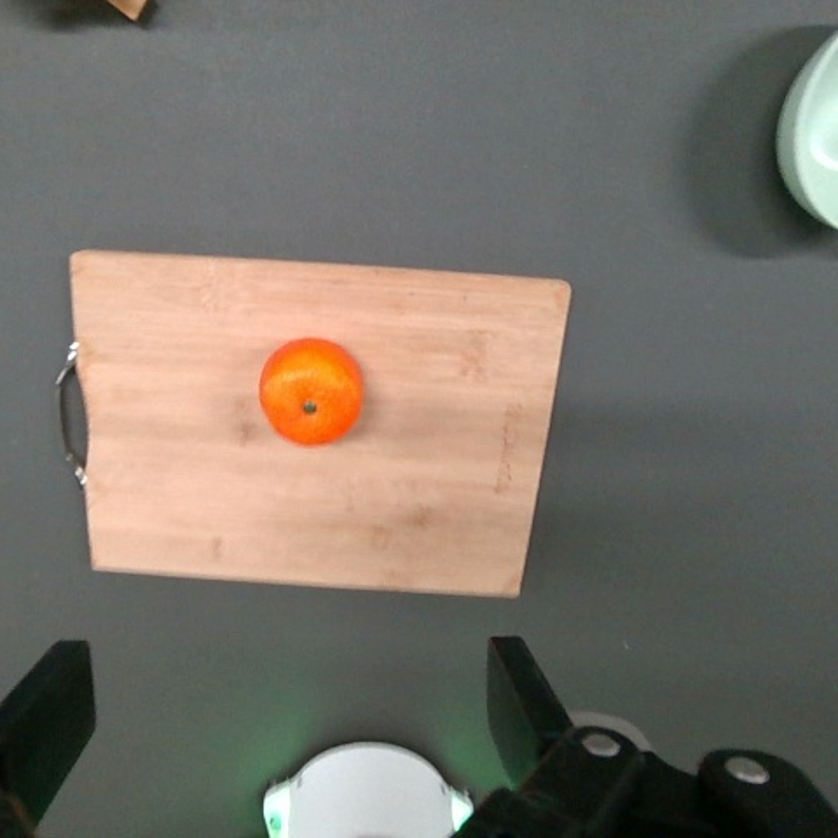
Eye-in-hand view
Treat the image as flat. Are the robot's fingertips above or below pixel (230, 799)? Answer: In the image, the robot's fingertips are above pixel (230, 799).
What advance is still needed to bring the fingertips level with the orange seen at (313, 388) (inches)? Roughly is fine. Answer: The orange seen at (313, 388): 10 inches.
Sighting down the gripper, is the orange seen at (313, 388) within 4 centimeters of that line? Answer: No.
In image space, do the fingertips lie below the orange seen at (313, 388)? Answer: Yes.
